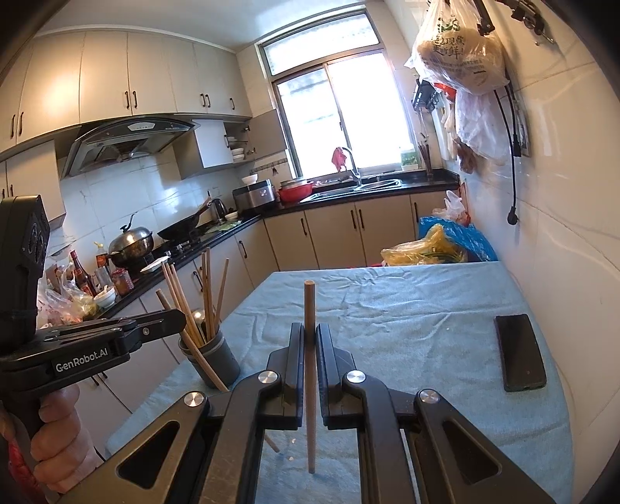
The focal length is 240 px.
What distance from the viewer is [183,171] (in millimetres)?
1648

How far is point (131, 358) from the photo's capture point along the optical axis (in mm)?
802

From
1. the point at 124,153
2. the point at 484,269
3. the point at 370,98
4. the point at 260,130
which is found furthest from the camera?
the point at 260,130

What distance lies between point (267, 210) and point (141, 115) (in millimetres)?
1197

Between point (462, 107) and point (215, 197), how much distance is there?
208.2 cm

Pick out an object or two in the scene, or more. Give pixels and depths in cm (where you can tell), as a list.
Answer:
- cup (223, 361): 36.2 cm
- lighter wooden chopstick (310, 388)
- black phone (521, 351)

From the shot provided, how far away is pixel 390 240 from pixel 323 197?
0.564 m

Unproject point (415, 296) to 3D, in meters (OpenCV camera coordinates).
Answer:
(0.242, 0.063, 0.479)

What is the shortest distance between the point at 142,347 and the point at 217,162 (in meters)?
1.470

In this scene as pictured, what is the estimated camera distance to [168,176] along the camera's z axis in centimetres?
157.6

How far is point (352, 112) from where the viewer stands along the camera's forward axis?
1.756m

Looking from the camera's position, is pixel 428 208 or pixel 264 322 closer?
pixel 264 322

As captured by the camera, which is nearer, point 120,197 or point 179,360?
point 179,360

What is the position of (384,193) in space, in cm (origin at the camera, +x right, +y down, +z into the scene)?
(50.3, -47.3, 139.8)

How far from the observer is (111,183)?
1123mm

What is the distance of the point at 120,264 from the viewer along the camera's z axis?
1005 millimetres

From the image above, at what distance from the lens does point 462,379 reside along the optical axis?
0.262 meters

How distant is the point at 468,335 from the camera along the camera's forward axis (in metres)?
0.329
